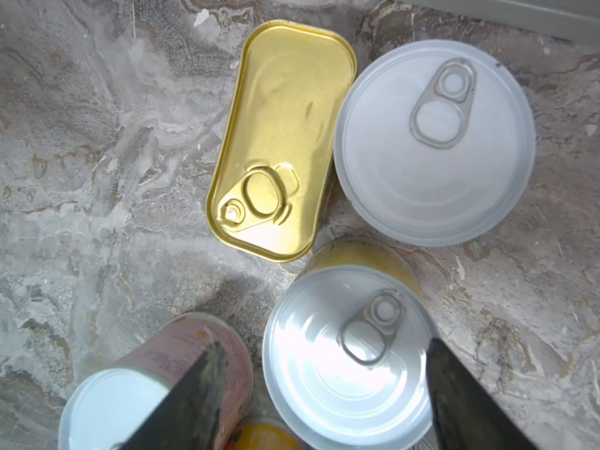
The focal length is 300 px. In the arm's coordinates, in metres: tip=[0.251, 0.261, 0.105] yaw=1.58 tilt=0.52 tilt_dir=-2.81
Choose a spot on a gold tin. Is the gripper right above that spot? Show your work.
Gold tin: pixel (280, 138)
Going straight down, the gripper lands at: (333, 314)
Gap right in the image ≈ -0.026 m
Gap up in the image ≈ 0.071 m
Image right, in the arm's axes = (cos(yaw), sin(yaw)) = (cos(1.58), sin(1.58)) = (-0.009, 1.000)
Image up, in the arm's axes = (-sin(yaw), cos(yaw)) = (-1.000, -0.009)
Move = gap right × image right + gap up × image up = -0.026 × (-0.009, 1.000) + 0.071 × (-1.000, -0.009) = (-0.071, -0.027) m
Goal = tip + move = (0.251, 0.261) + (-0.071, -0.027) = (0.180, 0.234) m
Distance to move = √((-0.071)² + (-0.027)²) = 0.076 m
Lined up (within 0.02 m)? 0.076 ≥ 0.02, so no
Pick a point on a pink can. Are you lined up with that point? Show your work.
Pink can: pixel (158, 358)
Going straight down, the gripper lands at: (333, 314)
Gap right in the image ≈ -0.088 m
Gap up in the image ≈ -0.029 m
Image right, in the arm's axes = (cos(yaw), sin(yaw)) = (cos(1.58), sin(1.58)) = (-0.009, 1.000)
Image up, in the arm's axes = (-sin(yaw), cos(yaw)) = (-1.000, -0.009)
Move = gap right × image right + gap up × image up = -0.088 × (-0.009, 1.000) + (-0.029) × (-1.000, -0.009) = (0.030, -0.088) m
Goal = tip + move = (0.251, 0.261) + (0.030, -0.088) = (0.281, 0.173) m
Distance to move = √(0.030² + (-0.088)²) = 0.093 m
Lined up (within 0.02 m)? 0.093 ≥ 0.02, so no
